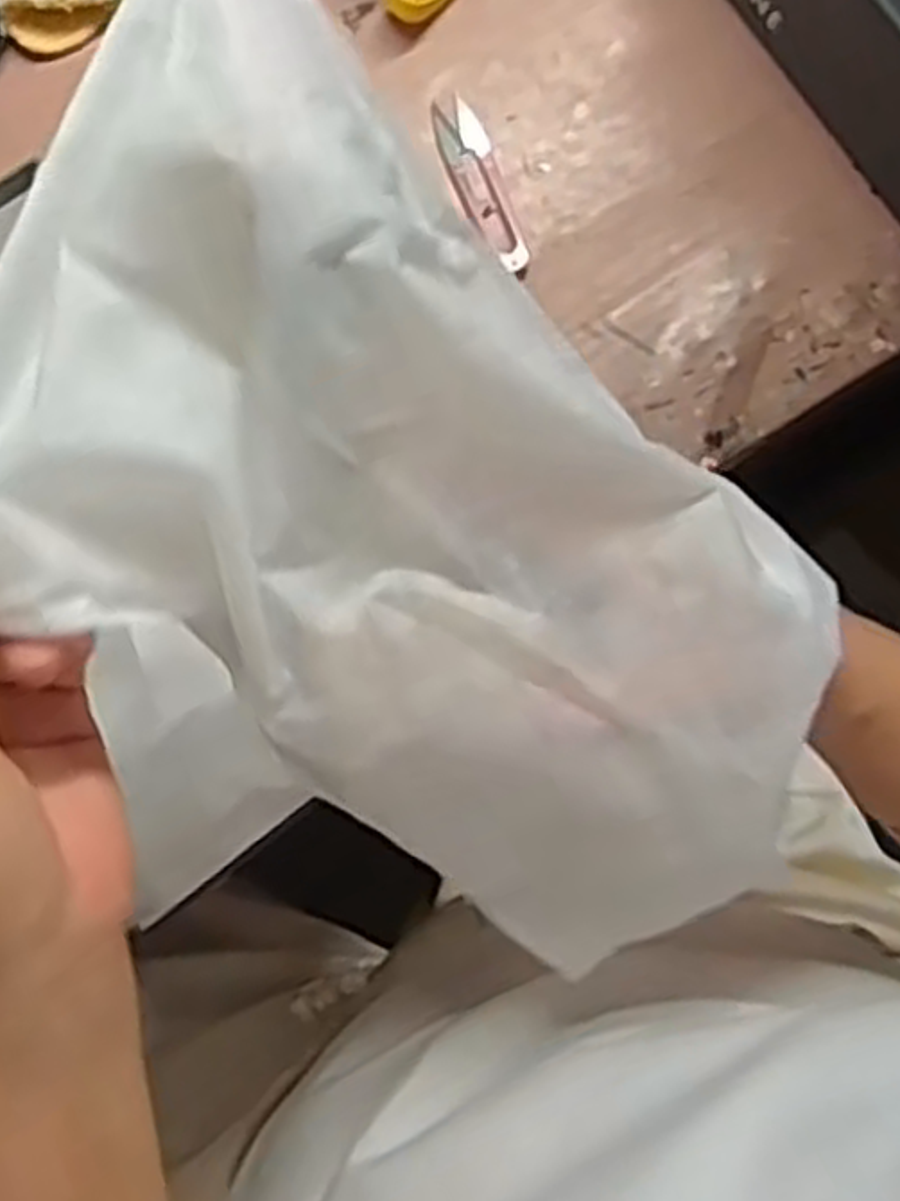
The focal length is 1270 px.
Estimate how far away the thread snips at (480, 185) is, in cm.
65.0
